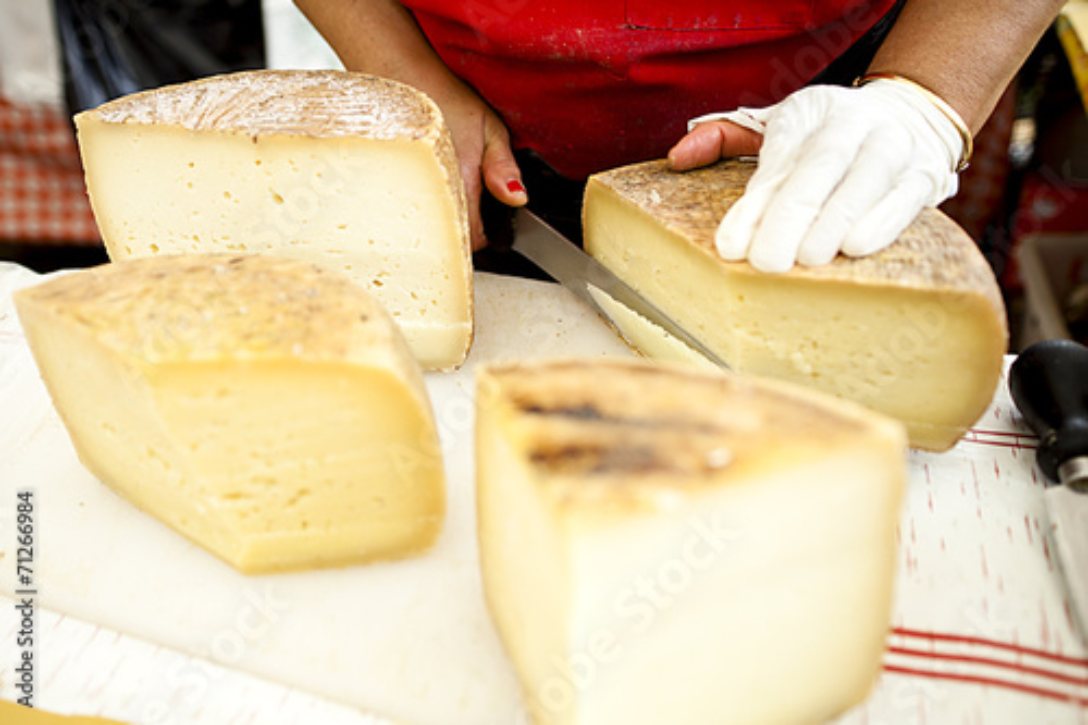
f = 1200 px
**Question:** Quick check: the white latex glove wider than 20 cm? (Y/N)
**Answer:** N

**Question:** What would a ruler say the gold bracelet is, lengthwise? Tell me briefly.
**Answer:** End to end, the gold bracelet spans about 6.2 cm.

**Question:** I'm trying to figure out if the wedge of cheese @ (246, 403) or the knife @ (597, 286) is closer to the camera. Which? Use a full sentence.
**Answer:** Measured from the camera, the closer of the wedge of cheese @ (246, 403) and the knife @ (597, 286) is the wedge of cheese.

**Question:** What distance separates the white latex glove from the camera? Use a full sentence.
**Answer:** The camera sees the white latex glove at a depth of 56.3 cm.

